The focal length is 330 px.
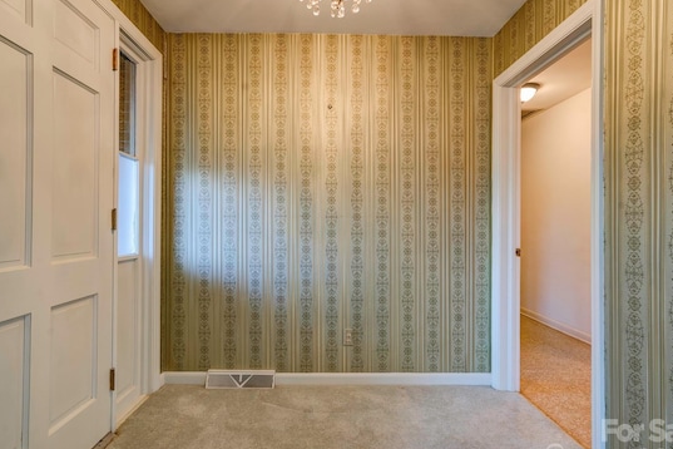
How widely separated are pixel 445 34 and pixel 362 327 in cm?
230

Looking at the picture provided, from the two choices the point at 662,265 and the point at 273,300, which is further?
the point at 273,300

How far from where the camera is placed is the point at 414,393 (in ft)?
7.84

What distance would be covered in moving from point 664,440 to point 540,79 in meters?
3.09

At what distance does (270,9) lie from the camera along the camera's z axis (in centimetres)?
220

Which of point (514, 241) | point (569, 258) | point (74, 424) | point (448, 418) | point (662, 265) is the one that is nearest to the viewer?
point (662, 265)

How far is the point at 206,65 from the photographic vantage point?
248cm

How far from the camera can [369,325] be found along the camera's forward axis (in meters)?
2.53

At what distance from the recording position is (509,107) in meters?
2.47

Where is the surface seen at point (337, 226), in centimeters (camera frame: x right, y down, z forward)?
(1, 2, 253)

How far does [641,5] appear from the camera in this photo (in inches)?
54.1

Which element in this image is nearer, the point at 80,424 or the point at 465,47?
the point at 80,424

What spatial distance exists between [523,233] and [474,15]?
3377 millimetres

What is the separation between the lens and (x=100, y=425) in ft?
5.71

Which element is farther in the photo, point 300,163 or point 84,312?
point 300,163

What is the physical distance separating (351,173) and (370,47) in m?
0.96

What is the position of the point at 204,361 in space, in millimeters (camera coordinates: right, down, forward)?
(-988, 1028, 2473)

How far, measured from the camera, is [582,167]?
11.8ft

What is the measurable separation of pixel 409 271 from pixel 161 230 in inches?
73.2

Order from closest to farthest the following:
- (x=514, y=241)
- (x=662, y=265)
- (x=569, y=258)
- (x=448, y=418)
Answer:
(x=662, y=265) < (x=448, y=418) < (x=514, y=241) < (x=569, y=258)

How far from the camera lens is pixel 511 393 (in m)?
2.40

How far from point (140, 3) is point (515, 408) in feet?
11.7

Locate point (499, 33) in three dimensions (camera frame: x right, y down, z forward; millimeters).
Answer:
(1203, -1414, 2499)
